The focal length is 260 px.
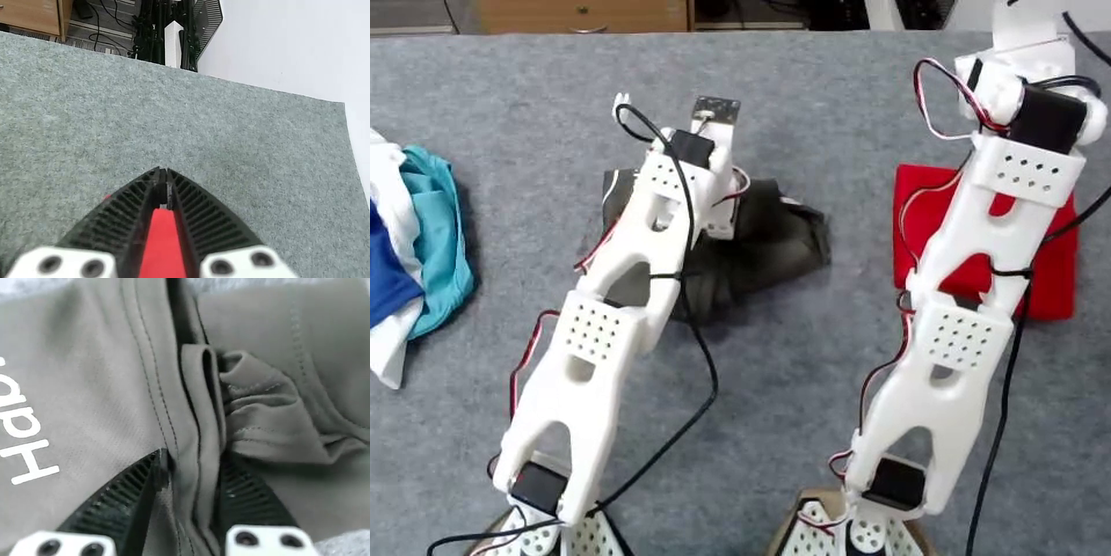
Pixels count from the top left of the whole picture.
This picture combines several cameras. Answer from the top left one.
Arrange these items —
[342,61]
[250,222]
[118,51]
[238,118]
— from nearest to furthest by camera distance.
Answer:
[250,222] → [238,118] → [342,61] → [118,51]

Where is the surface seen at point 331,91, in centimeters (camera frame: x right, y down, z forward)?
(26.9, -7.9, 47.4)

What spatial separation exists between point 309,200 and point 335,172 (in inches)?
2.76

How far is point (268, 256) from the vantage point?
80 mm

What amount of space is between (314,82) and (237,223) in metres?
0.499

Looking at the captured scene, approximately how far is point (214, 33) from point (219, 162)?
2.609 feet

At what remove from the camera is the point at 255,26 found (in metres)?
0.748

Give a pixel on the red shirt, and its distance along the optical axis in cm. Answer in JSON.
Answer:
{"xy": [159, 243], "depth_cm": 26.9}

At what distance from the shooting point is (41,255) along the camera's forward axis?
0.248 feet

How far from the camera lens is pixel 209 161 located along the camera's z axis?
34.6 cm

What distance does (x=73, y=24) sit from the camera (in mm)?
1226

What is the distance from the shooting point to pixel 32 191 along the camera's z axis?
0.274 m

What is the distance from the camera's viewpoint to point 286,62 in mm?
600

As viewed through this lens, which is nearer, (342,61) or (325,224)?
(325,224)

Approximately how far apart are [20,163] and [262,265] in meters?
0.282

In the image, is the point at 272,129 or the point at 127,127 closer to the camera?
the point at 127,127

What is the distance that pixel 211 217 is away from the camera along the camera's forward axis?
101 millimetres

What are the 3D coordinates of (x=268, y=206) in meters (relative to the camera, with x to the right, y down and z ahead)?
(0.115, 0.092, 0.345)
